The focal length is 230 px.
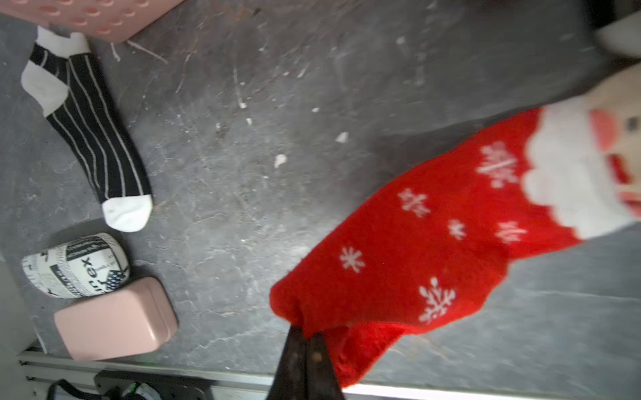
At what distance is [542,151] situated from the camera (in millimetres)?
119

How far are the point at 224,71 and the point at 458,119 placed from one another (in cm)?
17.1

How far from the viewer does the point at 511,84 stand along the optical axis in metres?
0.137

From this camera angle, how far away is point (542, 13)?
0.128m

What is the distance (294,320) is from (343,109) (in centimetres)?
13.1

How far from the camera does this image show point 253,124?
17.8 centimetres

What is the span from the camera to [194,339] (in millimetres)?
244

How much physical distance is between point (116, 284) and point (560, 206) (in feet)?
1.154

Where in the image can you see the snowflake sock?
[417, 243]

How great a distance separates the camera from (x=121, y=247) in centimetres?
24.2

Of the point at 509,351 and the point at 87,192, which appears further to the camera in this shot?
the point at 87,192

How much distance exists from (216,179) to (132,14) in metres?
0.128

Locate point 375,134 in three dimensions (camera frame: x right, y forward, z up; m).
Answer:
(0.038, 0.159, 0.043)

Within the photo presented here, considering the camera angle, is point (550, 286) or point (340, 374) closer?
point (340, 374)

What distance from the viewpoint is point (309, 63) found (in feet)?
0.522

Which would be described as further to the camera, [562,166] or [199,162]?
[199,162]

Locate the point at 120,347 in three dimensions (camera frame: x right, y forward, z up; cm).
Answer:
(-21.7, 23.1, -14.8)

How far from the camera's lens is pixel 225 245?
0.208 meters
